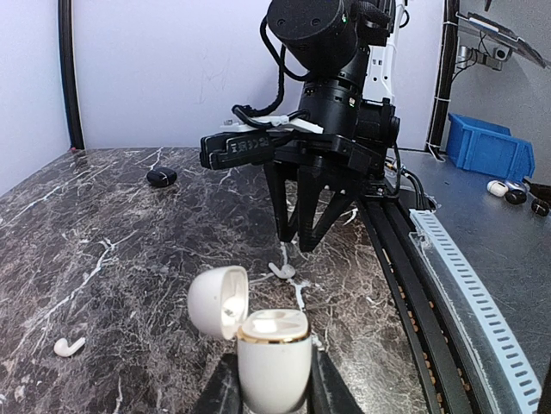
Estimate the camera's range to point (244, 50). Answer: 63.1 centimeters or so.
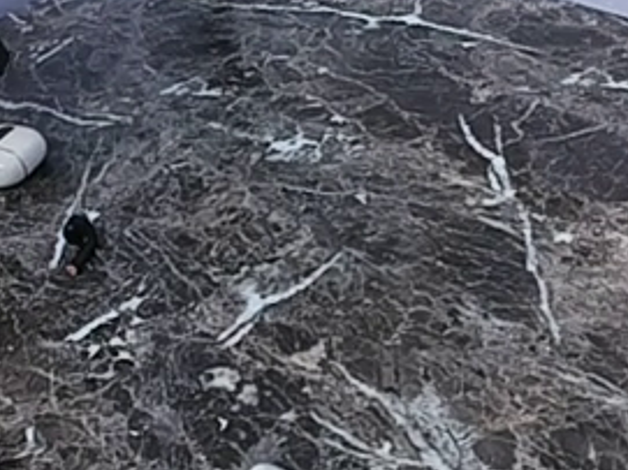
Estimate the camera's range to point (200, 383). Answer: 31.0 centimeters or so.
